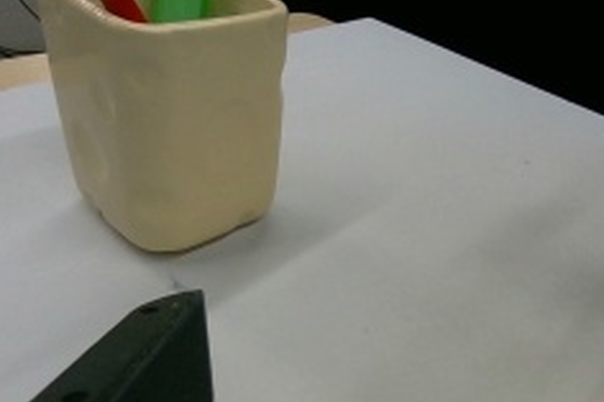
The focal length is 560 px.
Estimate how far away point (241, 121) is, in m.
0.247
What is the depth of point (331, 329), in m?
0.258
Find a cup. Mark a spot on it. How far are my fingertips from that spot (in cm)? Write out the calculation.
Where the fingertips would meet: at (423, 319), depth ≈ 11.4 cm
Cup: at (167, 85), depth ≈ 20.9 cm
Ahead = object depth - fingertip depth = 20.9 - 11.4 = 9.5 cm
Right of the fingertips ≈ -8.9 cm
Down from the fingertips ≈ -8.2 cm
Straight-line distance = sqrt(ahead^2 + right^2 + down^2) = sqrt(9.5^2 + (-8.9)^2 + (-8.2)^2) = 15.4 cm
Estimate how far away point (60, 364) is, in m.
0.216
